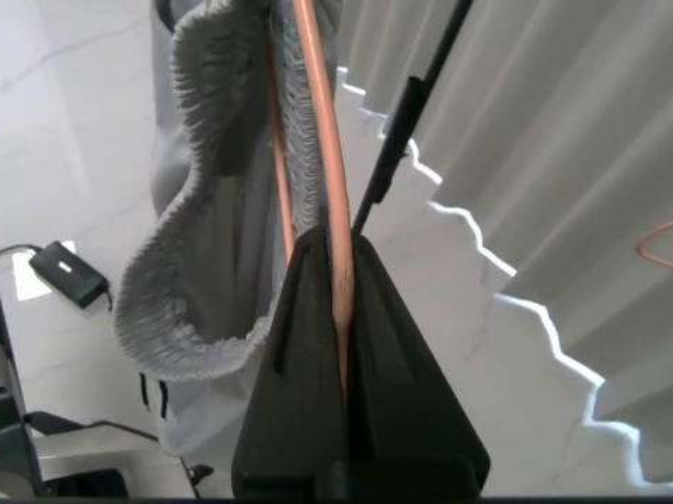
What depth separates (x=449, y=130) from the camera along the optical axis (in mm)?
1631

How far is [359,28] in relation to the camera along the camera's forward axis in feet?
6.062

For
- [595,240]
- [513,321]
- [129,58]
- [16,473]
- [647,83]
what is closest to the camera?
[16,473]

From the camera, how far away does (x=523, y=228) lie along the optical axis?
1.454 metres

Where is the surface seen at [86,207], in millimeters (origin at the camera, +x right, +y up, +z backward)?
(-805, 142, -1381)

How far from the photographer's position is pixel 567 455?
1249 mm

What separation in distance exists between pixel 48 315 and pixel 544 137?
1455mm

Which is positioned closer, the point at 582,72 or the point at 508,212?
the point at 582,72

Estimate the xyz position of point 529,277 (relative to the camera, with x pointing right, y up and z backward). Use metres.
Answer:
(0.583, -0.080, -1.434)

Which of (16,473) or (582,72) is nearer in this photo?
(16,473)

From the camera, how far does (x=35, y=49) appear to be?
1.781 m

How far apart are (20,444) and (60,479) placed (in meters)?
0.488

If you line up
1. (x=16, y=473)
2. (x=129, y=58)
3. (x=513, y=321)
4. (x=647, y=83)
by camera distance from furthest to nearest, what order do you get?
1. (x=129, y=58)
2. (x=513, y=321)
3. (x=647, y=83)
4. (x=16, y=473)

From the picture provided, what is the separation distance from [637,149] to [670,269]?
288mm

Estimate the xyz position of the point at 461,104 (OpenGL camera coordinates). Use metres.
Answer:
(0.414, 0.492, -1.547)

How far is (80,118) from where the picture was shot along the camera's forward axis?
5.281 ft

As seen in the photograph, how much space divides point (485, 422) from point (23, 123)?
1810 millimetres

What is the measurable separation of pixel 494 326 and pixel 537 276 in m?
0.198

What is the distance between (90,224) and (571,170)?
1407mm

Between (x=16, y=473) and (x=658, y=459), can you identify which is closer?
(x=16, y=473)

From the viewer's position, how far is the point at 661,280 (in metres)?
1.125

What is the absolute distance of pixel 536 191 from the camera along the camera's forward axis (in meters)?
1.379

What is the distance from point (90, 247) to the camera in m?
1.302
